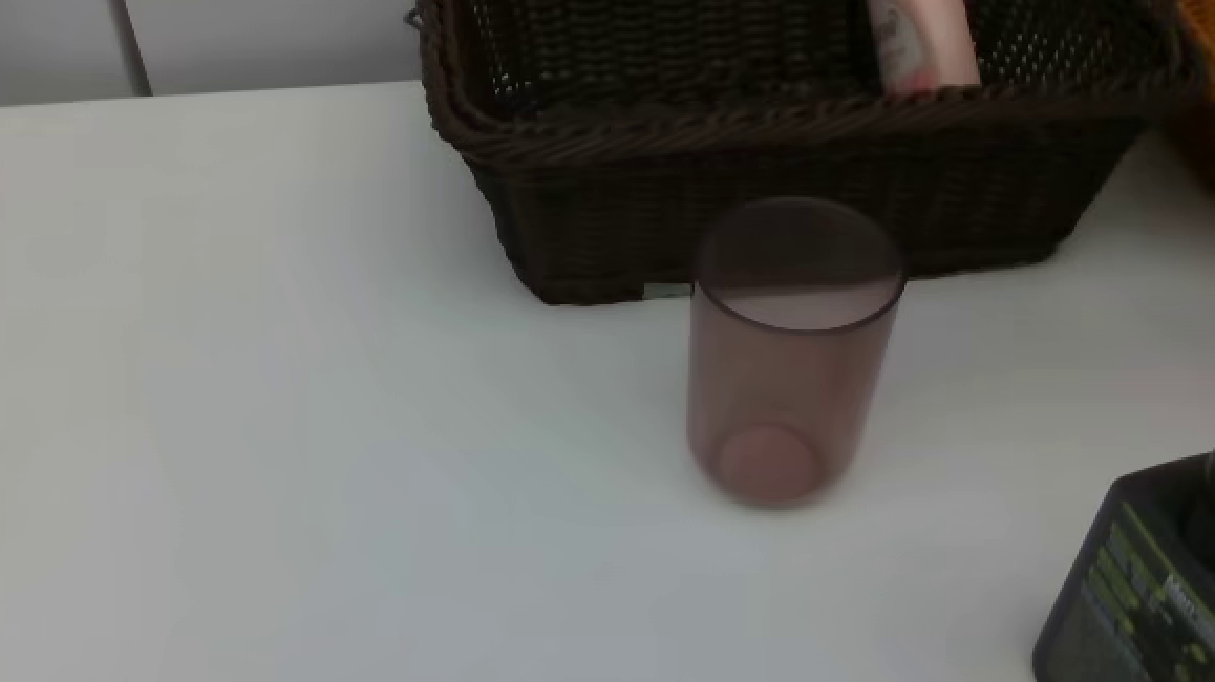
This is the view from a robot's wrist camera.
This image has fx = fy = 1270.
Query: How wide does the cup at pixel column 792, row 357 measure?
A. 36 millimeters
B. 114 millimeters
C. 64 millimeters
D. 204 millimeters
Result: C
Query: The cup at pixel column 792, row 357 — how long is it?
A. 113 millimeters
B. 166 millimeters
Result: A
Query: Camera-to-dark basket at pixel column 607, row 219 range?
A. 510 millimeters
B. 245 millimeters
Result: A
Query: How far from the camera would you say the pump bottle at pixel column 1140, row 638 is?
A. 128 millimeters
B. 216 millimeters
C. 363 millimeters
D. 611 millimeters
Result: C
